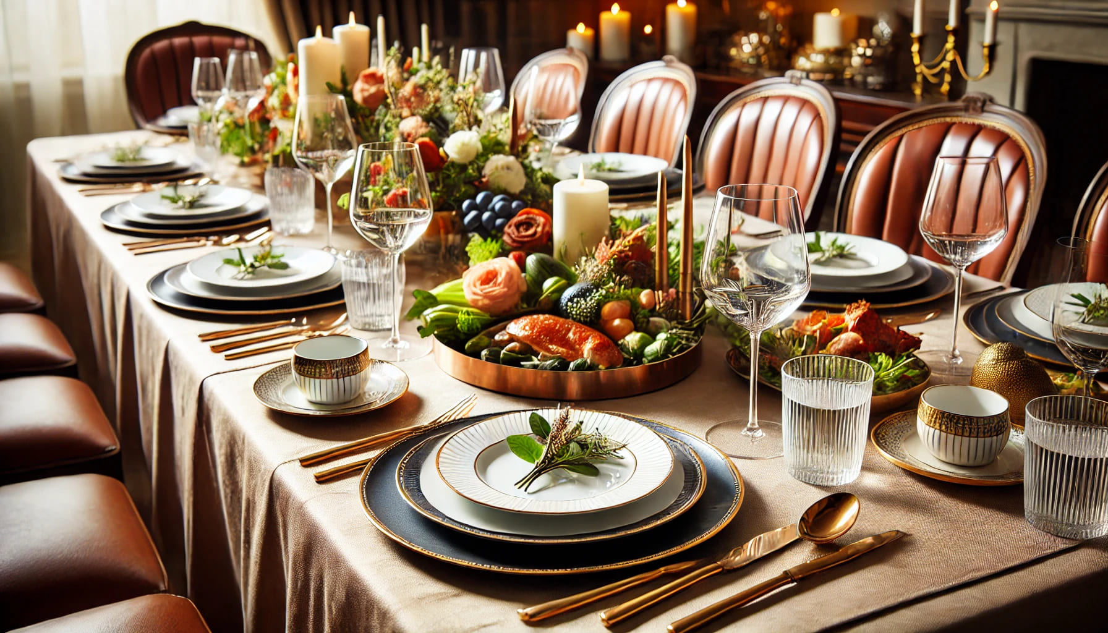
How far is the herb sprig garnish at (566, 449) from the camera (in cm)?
91.7
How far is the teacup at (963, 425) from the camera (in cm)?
93.2
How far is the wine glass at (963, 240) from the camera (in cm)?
121.4
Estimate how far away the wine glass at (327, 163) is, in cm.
165.5
